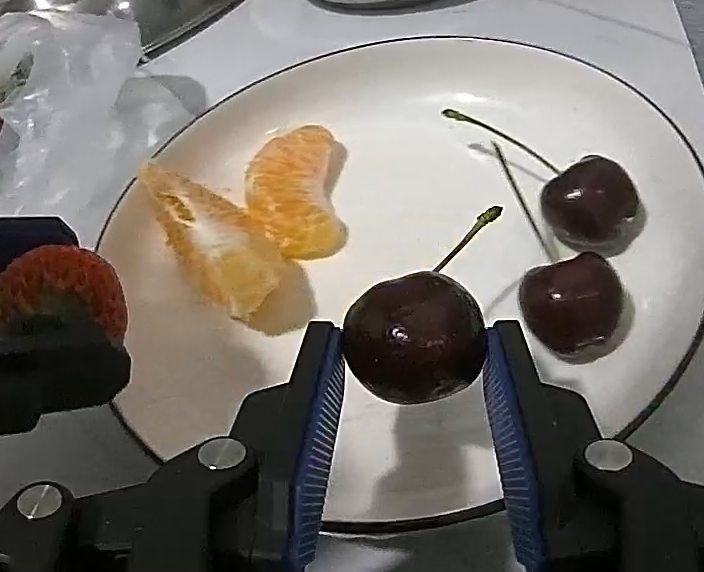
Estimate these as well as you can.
Input: How far off is point (511,222) from point (50,357)?
A) 5.6 in
B) 2.9 in
Output: A
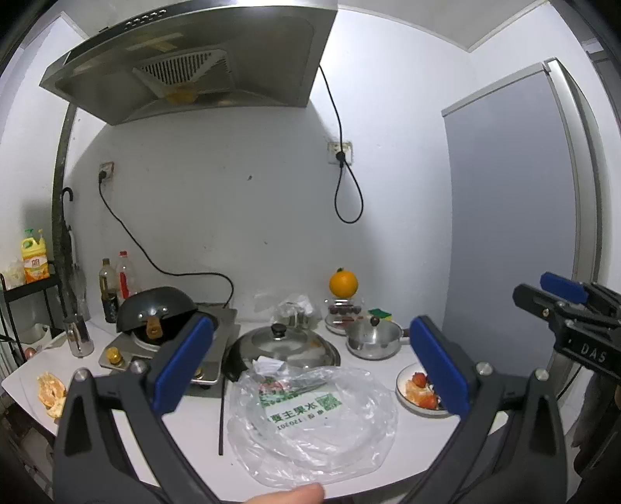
Input: How far off is point (117,253) from point (431,147)?
A) 99.1 in
B) 172.9 in
C) 56.7 in
D) 32.5 in
Output: C
